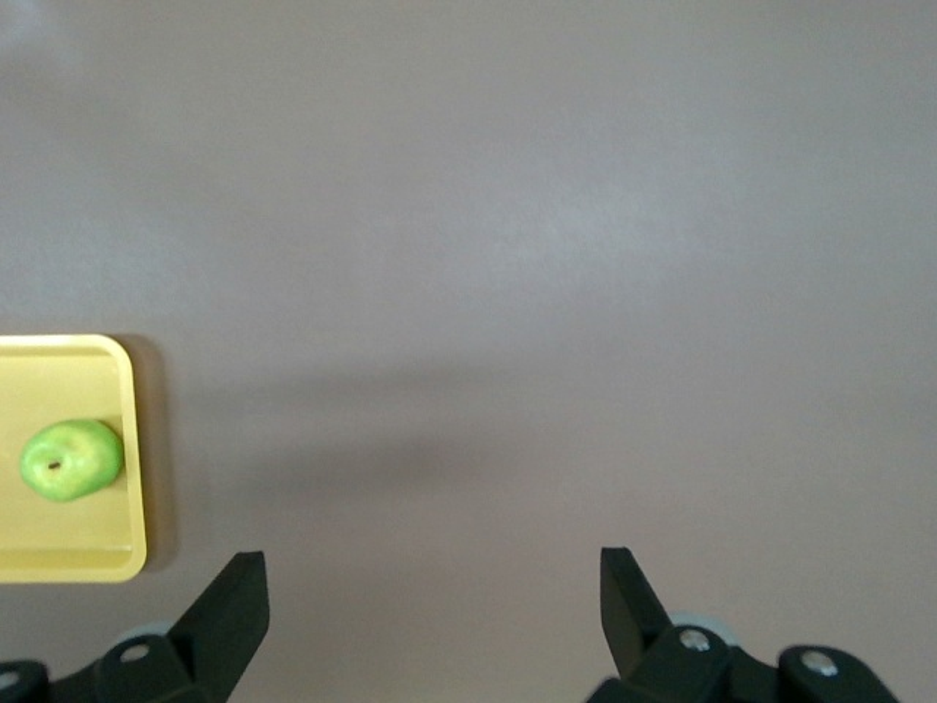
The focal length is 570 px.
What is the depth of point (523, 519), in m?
0.60
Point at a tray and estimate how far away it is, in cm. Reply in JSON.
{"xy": [60, 381], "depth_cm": 60.2}
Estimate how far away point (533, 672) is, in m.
0.62
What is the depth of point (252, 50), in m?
0.56
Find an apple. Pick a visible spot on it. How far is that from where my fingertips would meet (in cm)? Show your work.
Where the fingertips would meet: at (434, 560), depth ≈ 16.4 cm
Apple: at (71, 460), depth ≈ 54.7 cm
Ahead = object depth − fingertip depth = 54.7 − 16.4 = 38.3 cm
Right of the fingertips ≈ -38.0 cm
Down from the fingertips ≈ 4.4 cm
Distance = √(ahead² + right² + down²) = √(38.3² + (-38.0)² + 4.4²) = 54.1 cm
